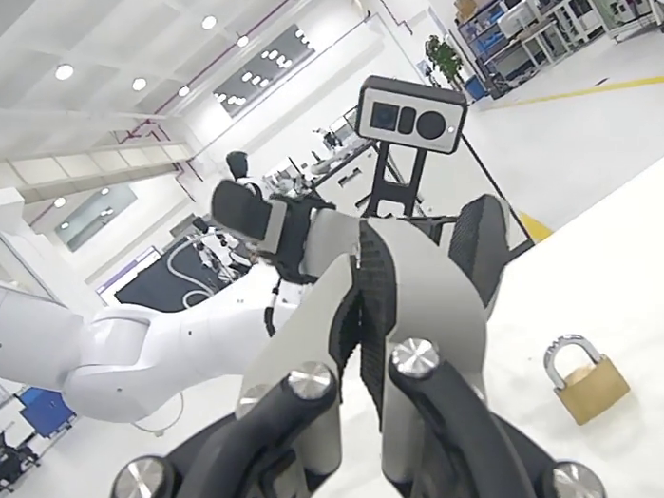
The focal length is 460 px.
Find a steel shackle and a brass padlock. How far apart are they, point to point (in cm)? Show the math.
Steel shackle: at (574, 337), depth ≈ 31.2 cm
Brass padlock: at (595, 387), depth ≈ 31.3 cm
Offset across the image ≈ 3.8 cm
Depth offset = 31.3 − 31.2 = 0.1 cm
Straight-line distance = √(offset across the image² + depth offset²) = √(3.8² + 0.1²) = 3.8 cm
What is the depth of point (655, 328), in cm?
34.5
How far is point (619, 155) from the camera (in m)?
2.492
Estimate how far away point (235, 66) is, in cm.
600.1
